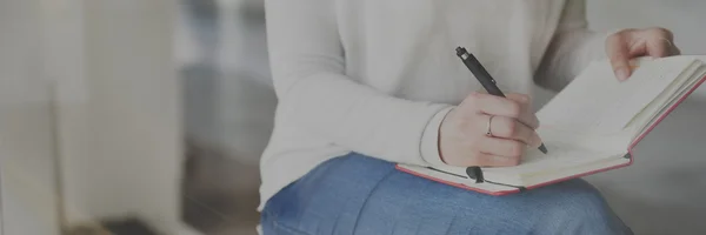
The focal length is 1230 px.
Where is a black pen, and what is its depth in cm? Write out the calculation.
Position in the image: (484, 78)
Edge pixels: (458, 47), (546, 152)
Size in pixels = √((546 - 458)² + (152 - 47)²) = 137 px
Physical size ≈ 13.5 cm
Depth = focal length × physical size / size in pixels = 1230 × 13.5 / 137 = 121.2 cm
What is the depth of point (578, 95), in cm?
129.7
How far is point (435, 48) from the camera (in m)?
1.32
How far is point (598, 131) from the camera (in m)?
1.21
